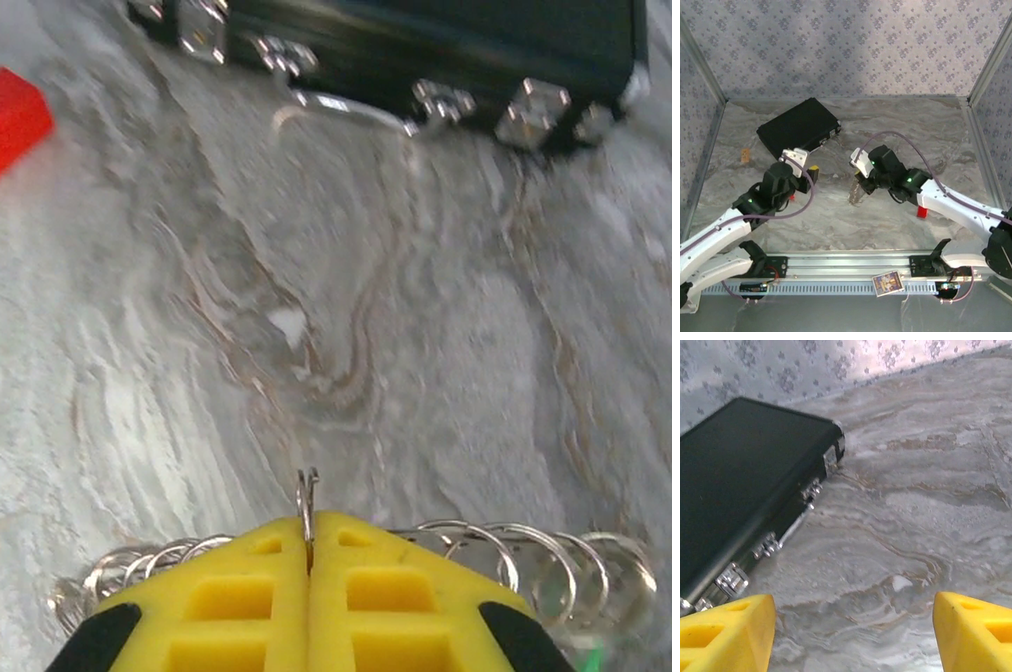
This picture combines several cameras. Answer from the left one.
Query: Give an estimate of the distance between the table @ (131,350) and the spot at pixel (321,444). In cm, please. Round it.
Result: 10
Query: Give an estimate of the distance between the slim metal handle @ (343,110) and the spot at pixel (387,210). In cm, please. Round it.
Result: 7
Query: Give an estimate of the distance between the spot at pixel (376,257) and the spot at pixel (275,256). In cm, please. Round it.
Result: 6
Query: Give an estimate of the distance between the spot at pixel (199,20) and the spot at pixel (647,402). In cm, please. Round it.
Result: 32
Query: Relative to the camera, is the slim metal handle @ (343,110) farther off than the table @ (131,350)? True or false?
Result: True
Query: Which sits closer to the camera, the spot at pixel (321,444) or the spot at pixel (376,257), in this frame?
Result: spot at pixel (321,444)
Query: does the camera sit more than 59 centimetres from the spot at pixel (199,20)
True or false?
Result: False
